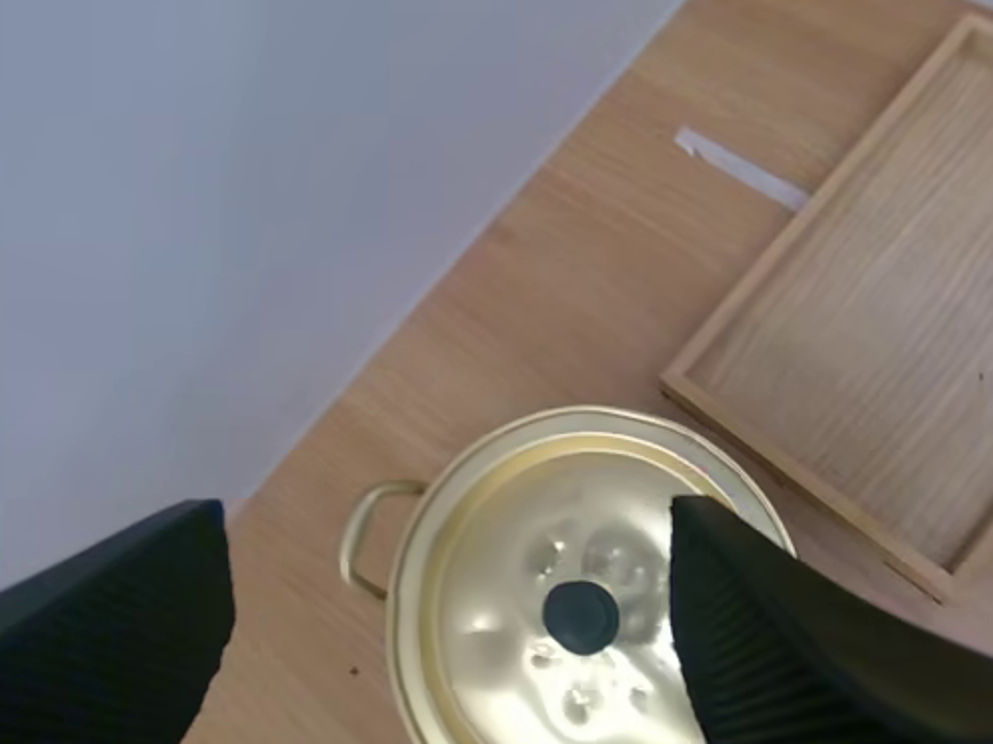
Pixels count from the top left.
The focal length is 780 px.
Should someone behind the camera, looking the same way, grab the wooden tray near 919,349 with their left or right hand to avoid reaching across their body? right
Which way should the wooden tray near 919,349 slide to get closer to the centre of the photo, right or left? left
